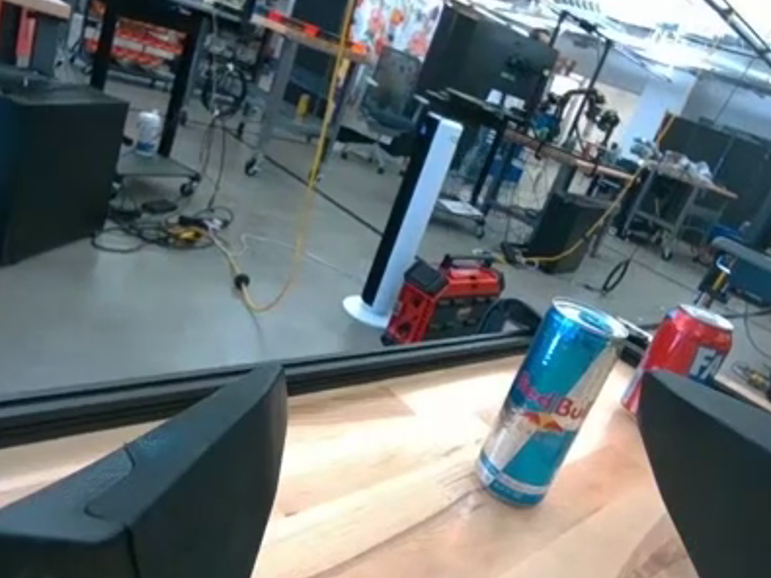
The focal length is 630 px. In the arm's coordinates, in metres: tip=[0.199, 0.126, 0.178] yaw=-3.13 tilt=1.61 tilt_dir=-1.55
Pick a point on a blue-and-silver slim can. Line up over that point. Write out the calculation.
Blue-and-silver slim can: at (547, 403)
Going straight down, the gripper lands: below the image
Offset right in the image: about 0.118 m
Offset up in the image: about 0.251 m
Image right, in the arm's axes = (cos(yaw), sin(yaw)) = (cos(-3.13), sin(-3.13)) = (-1.000, -0.012)
Image up, in the arm's axes = (-sin(yaw), cos(yaw)) = (0.012, -1.000)
Move = offset right * image right + offset up * image up = 0.118 * (-1.000, -0.012) + 0.251 * (0.012, -1.000) = (-0.115, -0.252) m
Goal = tip + move = (0.199, 0.126) + (-0.115, -0.252) = (0.084, -0.126) m
Length of the move = sqrt((-0.115)^2 + (-0.252)^2) = 0.277 m
Lined up to begin with (within 0.02 m)? 0.277 >= 0.02, so no
